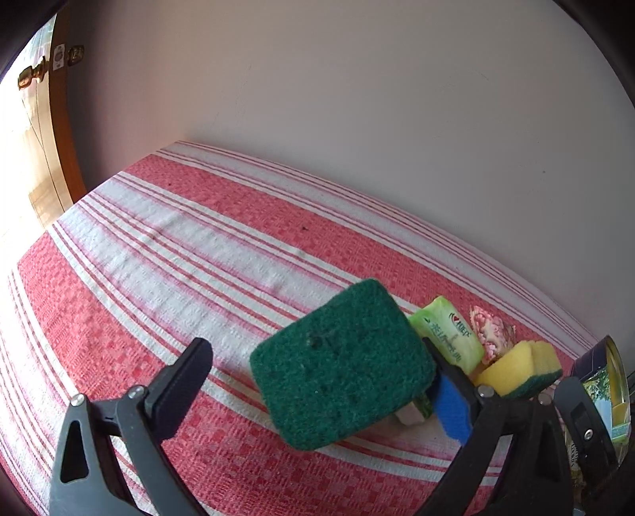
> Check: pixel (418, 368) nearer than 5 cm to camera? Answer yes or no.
No.
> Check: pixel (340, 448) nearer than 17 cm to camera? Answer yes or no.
Yes.
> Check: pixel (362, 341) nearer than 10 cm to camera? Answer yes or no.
Yes.
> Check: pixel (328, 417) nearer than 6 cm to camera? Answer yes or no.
No.
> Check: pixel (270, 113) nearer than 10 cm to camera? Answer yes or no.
No.
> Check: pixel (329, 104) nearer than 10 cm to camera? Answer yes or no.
No.
